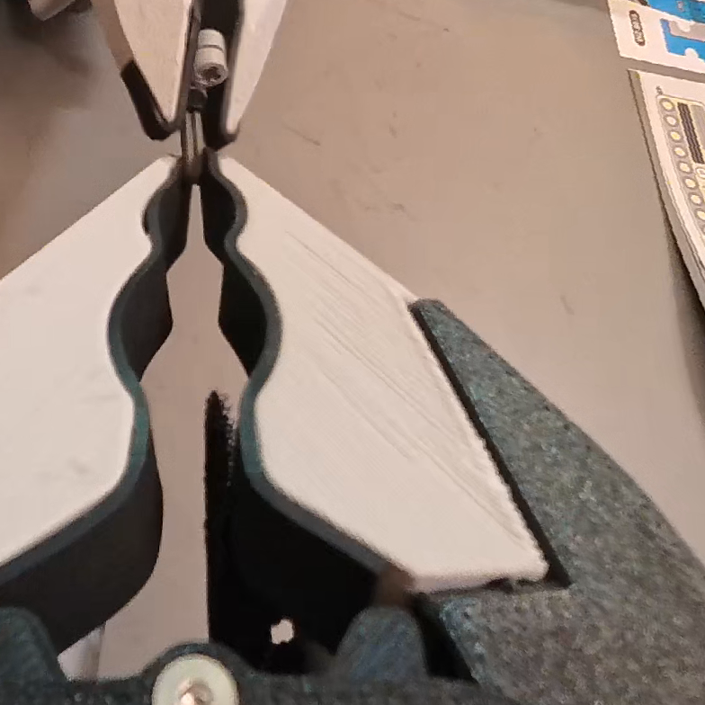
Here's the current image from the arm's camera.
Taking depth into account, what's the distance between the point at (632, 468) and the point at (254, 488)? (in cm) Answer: Around 23.0 cm, point to point.
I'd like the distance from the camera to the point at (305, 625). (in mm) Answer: I'd estimate 81 mm.
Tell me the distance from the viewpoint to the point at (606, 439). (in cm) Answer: Depth: 28.0 cm.
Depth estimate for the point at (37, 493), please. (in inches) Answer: Close to 2.7 in.
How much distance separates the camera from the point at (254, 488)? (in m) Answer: Approximately 0.074 m.
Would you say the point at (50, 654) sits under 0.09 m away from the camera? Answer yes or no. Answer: yes
